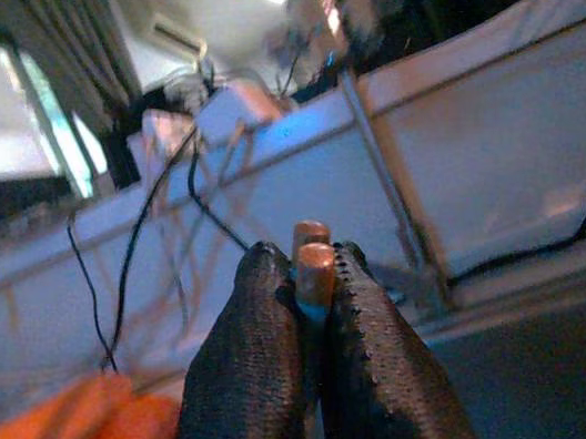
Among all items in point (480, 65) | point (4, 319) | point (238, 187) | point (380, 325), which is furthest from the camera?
point (4, 319)

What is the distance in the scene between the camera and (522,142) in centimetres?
43.8

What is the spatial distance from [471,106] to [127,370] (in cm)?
50.2

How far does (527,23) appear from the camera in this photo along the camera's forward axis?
405 mm

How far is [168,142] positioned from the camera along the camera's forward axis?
489 mm

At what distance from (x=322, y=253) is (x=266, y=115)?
382 millimetres

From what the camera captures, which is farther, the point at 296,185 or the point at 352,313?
the point at 296,185

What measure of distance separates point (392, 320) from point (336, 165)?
400mm

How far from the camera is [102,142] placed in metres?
0.562

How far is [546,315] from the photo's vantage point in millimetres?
372

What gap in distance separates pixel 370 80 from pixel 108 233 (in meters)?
0.341

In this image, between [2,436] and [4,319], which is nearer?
[2,436]

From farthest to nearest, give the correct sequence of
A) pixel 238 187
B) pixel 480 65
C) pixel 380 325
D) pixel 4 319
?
pixel 4 319, pixel 238 187, pixel 480 65, pixel 380 325

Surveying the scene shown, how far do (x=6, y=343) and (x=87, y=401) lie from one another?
9.01 inches

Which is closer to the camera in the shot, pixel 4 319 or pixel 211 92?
pixel 211 92

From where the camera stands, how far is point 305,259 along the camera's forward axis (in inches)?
2.90

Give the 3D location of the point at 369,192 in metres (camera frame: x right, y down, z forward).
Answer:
(0.078, -0.029, 0.460)

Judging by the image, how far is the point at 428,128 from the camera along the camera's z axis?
447mm

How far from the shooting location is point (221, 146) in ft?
1.488

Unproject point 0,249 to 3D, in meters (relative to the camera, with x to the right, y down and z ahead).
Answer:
(-0.377, 0.039, 0.546)

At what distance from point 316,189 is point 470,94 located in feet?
0.572

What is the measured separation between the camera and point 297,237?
8.8 centimetres

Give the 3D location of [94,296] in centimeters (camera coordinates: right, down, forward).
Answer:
(-25.1, 9.7, 54.3)
